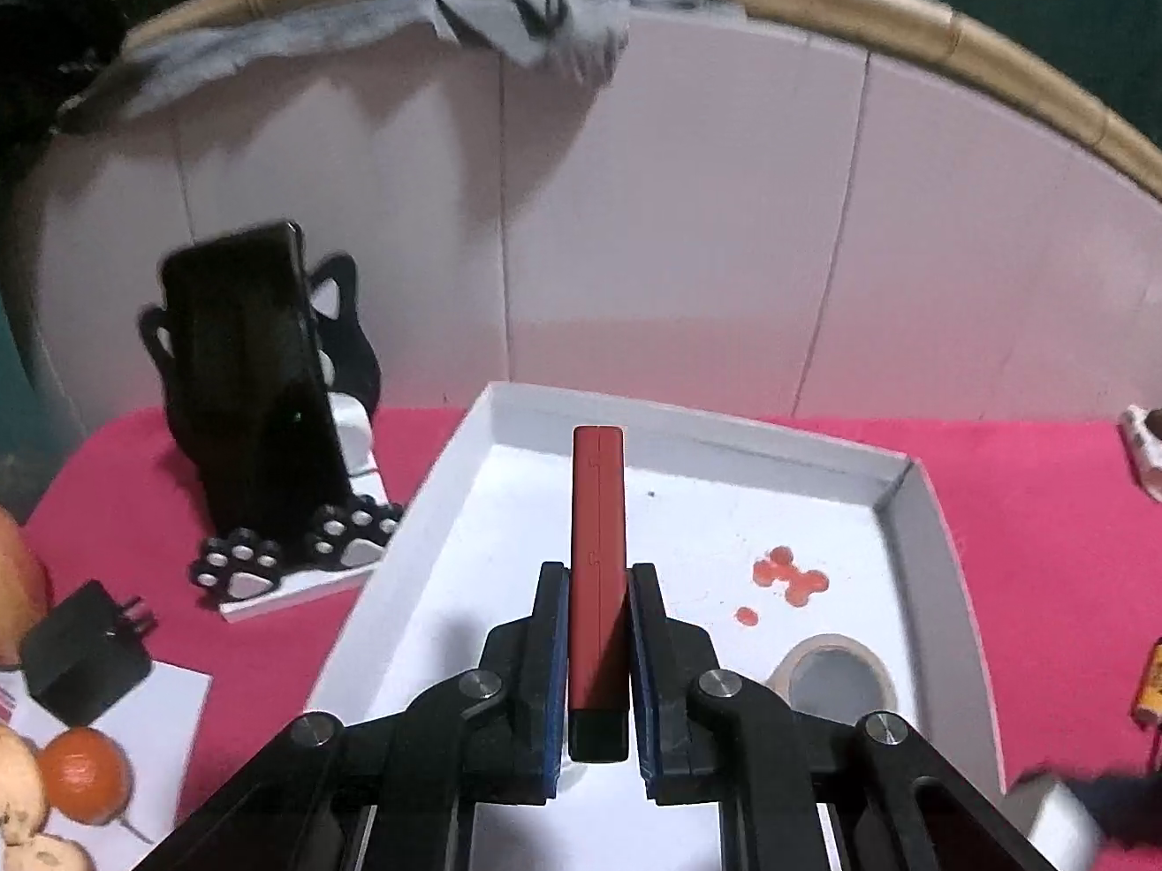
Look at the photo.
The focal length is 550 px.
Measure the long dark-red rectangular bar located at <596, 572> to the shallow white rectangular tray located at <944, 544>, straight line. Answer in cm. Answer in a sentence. The estimated distance from the shallow white rectangular tray located at <944, 544> to the long dark-red rectangular bar located at <596, 572> is 20.9cm.
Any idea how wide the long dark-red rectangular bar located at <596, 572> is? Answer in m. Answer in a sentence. In reality, the long dark-red rectangular bar located at <596, 572> is 0.012m wide.
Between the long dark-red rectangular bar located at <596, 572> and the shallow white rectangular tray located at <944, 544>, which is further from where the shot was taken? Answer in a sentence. Comparing how far the shallow white rectangular tray located at <944, 544> and the long dark-red rectangular bar located at <596, 572> are from the camera, the farther is the shallow white rectangular tray.
